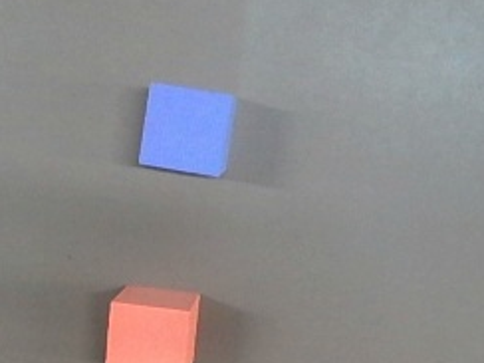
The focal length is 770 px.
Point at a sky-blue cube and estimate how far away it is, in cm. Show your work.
Location: (185, 139)
Opposite edges: (145, 123), (231, 137)
Span in the image = sqrt((231 - 145)**2 + (137 - 123)**2) = 87 px
Actual span ~ 6.4 cm
Distance = focal length * actual span / span in the image = 770 * 6.4 / 87 = 56.6 cm
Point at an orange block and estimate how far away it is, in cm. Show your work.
Location: (151, 318)
Opposite edges: (109, 331), (194, 339)
Span in the image = sqrt((194 - 109)**2 + (339 - 331)**2) = 85 px
Actual span ~ 6.6 cm
Distance = focal length * actual span / span in the image = 770 * 6.6 / 85 = 59.8 cm
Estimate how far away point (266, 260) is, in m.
0.637
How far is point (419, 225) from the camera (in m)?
0.623
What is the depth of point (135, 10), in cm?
60.7
